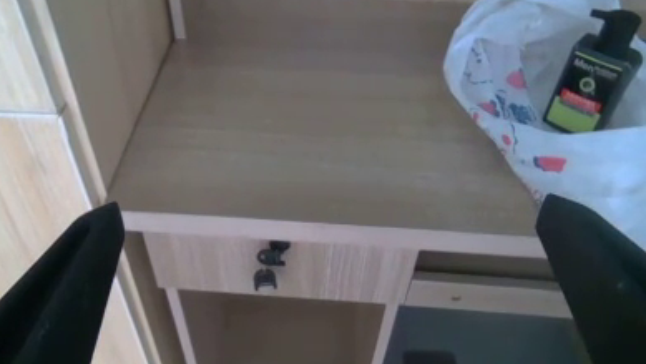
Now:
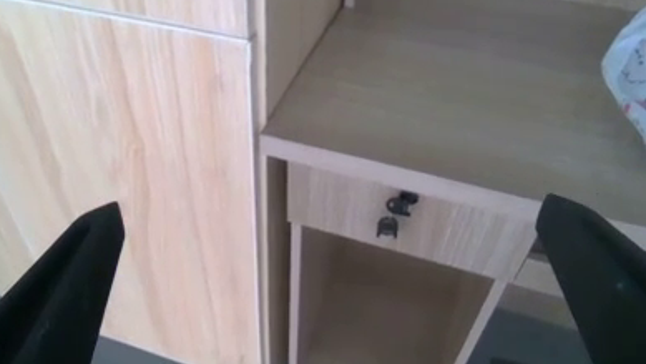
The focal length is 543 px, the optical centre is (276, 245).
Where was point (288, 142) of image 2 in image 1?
[136, 213]
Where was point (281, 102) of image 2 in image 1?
[120, 166]
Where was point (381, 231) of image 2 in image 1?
[259, 284]
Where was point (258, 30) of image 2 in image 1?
[67, 100]
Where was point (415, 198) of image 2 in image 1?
[287, 245]
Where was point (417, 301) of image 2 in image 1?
[320, 316]
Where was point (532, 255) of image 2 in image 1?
[416, 276]
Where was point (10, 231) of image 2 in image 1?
out of view
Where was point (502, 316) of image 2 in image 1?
[404, 308]
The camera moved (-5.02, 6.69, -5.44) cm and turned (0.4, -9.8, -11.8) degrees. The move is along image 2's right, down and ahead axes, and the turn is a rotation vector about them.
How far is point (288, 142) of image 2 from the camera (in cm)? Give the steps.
Match in image 1: (136, 213)
Lens distortion: small
With the camera's turn undone = (136, 213) rotated by (-0.4, 9.8, 11.8) degrees = (240, 200)
Parallax in y = 200 - 142 = 58 px
Pixels from centre = 200 - 245 = -45 px
Depth = (focal length * move down - pixels from centre * move ahead) / parallax = (543 * 6.69 - (-45) * (-5.44)) / 58 = (3632.67 - 244.8) / 58 = 3387.87 / 58 = 58.4 cm
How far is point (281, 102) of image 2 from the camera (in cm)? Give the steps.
Match in image 1: (120, 166)
Lens distortion: small
With the camera's turn undone = (120, 166) rotated by (-0.4, 9.8, 11.8) degrees = (234, 152)
Parallax in y = 152 - 102 = 50 px
Pixels from centre = 152 - 245 = -93 px
Depth = (focal length * move down - pixels from centre * move ahead) / parallax = (543 * 6.69 - (-93) * (-5.44)) / 50 = (3632.67 - 505.92) / 50 = 3126.75 / 50 = 62.5 cm
